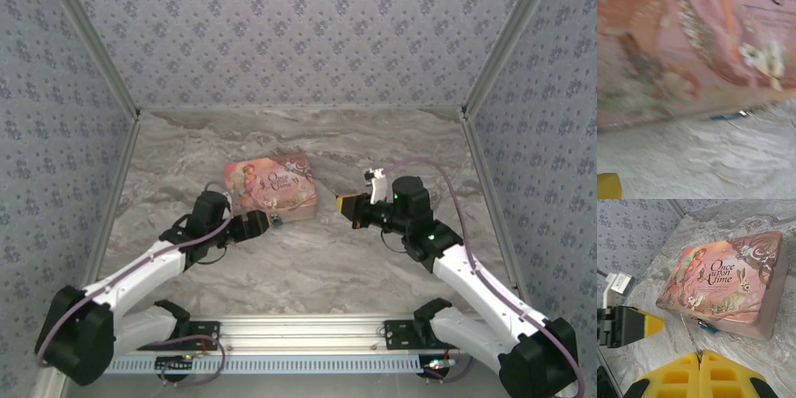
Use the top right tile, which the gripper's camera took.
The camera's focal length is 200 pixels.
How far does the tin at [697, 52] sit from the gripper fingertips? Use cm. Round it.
Measured at the fingertips, my distance to the tin at [697, 52] is 6cm.
